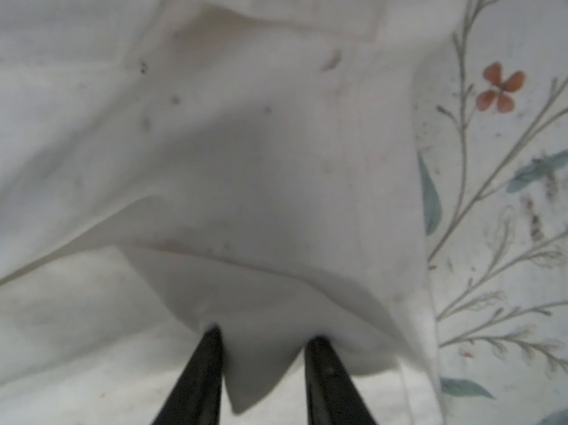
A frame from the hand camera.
Do you need to move left to be aligned with the cloth at x=134, y=155?
A: Yes
B: No
A
What distance along the pointing axis separates the jaws from the cloth at x=134, y=155?
A: 2.6cm
B: 1.4cm
C: 9.0cm
D: 4.9cm
B
Tell me whether the cloth at x=134, y=155 is above or below the gripper axis in the wrist view, and how far.
A: down 5.4cm
B: up 5.4cm
B
